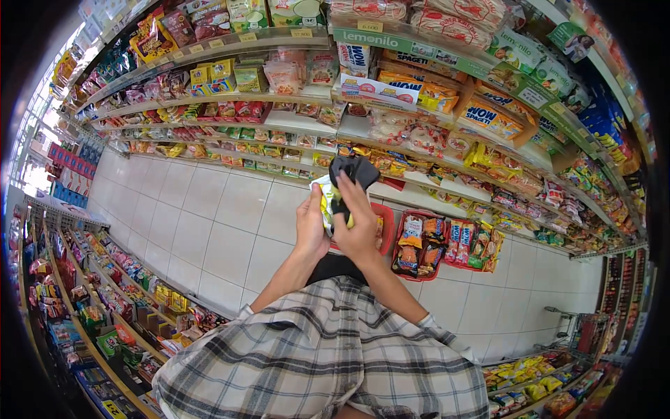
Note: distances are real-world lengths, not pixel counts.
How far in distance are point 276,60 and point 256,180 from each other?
940 millimetres

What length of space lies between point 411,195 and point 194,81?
3.985 feet

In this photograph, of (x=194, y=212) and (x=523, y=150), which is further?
(x=194, y=212)

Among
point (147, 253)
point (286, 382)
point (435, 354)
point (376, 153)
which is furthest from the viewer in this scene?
point (147, 253)

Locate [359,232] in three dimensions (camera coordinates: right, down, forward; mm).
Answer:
(40, 33, 345)

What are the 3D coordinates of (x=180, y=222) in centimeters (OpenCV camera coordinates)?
(-116.1, 7.9, 130.6)

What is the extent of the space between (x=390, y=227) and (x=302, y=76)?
2.827 feet

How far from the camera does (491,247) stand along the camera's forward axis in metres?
0.903

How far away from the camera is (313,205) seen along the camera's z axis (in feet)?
1.170

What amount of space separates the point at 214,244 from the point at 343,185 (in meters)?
1.271

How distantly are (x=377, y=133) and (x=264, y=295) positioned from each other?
2.111ft

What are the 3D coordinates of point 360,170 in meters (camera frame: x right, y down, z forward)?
(0.050, -0.080, 0.411)

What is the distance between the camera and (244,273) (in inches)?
48.84

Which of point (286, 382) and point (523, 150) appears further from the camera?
point (523, 150)

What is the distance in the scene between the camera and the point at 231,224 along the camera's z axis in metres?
1.303

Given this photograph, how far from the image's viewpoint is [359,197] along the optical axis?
0.357m

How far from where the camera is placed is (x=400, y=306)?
13.78 inches

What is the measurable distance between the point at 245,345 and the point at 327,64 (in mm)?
727

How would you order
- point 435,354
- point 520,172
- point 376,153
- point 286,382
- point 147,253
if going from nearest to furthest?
point 286,382 < point 435,354 < point 520,172 < point 376,153 < point 147,253

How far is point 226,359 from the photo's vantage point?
0.577 feet

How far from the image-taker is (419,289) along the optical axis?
47.49 inches

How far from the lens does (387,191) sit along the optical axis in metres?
1.256

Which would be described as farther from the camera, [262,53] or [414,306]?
[262,53]
